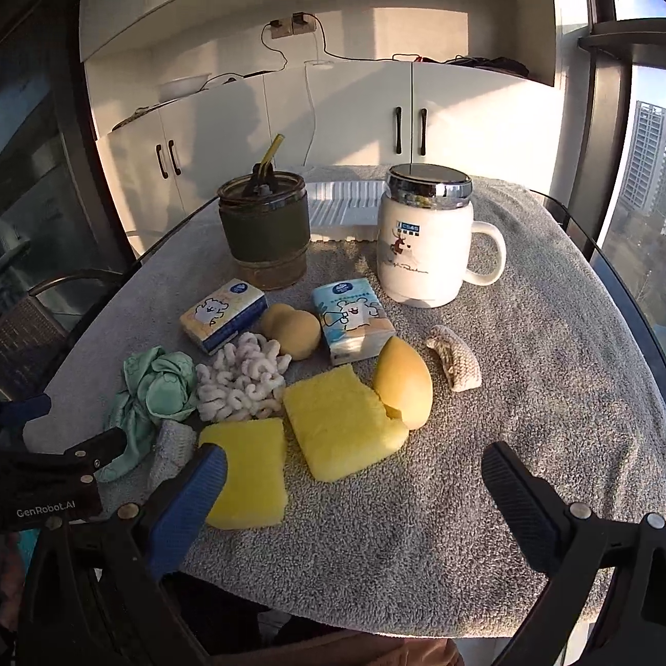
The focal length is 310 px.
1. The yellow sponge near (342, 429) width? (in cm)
About 5.7 centimeters.
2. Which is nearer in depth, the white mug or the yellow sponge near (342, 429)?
the yellow sponge
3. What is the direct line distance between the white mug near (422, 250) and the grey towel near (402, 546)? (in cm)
~21.7 centimeters
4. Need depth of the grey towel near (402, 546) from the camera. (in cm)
It's roughly 15.5 centimeters from the lens.
